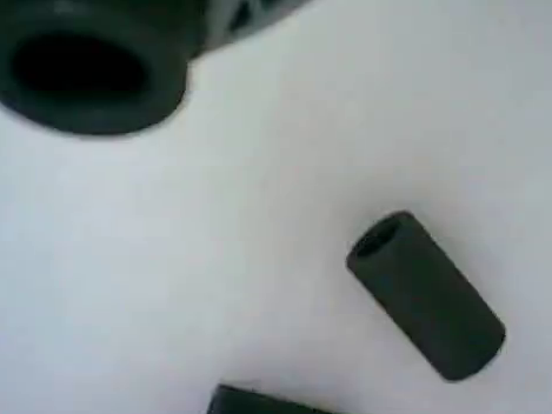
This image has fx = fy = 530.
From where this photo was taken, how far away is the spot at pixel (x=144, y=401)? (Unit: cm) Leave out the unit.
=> 24.2
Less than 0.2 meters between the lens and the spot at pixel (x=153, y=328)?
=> no
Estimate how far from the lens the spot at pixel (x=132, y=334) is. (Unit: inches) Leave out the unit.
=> 9.9
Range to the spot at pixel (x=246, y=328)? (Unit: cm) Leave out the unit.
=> 25.3
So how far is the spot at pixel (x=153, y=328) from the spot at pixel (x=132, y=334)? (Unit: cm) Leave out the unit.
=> 1.0
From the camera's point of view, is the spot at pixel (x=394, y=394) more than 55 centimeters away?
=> no
